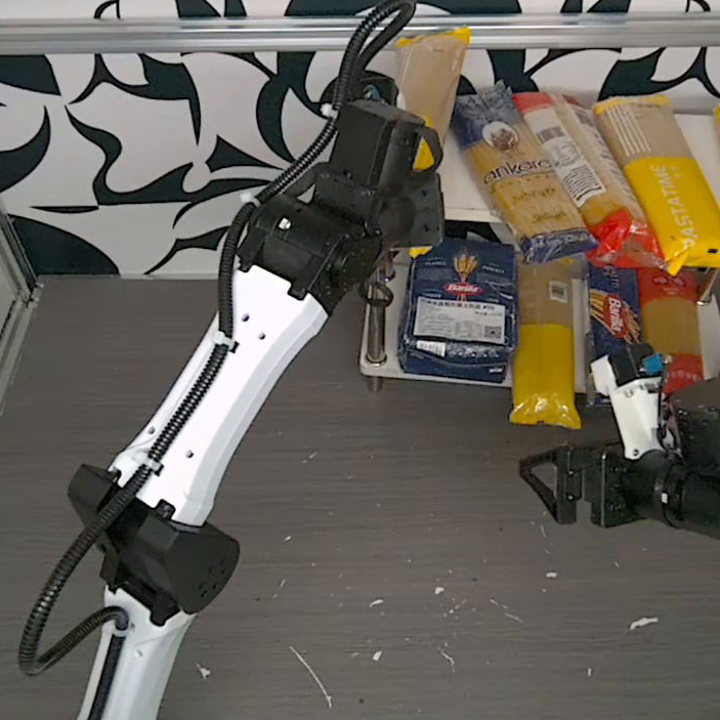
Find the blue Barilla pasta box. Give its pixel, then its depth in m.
(459, 318), 1.017 m
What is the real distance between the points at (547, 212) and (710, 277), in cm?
43.5
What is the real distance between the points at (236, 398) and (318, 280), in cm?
9.8
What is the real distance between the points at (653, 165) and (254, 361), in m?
0.518
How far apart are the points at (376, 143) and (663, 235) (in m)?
0.349
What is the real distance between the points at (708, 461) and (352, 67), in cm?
37.8
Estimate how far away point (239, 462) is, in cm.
56.2
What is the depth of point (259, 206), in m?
0.581
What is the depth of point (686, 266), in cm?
75.1
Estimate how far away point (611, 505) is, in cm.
63.1
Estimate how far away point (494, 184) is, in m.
0.804
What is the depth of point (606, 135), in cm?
88.8
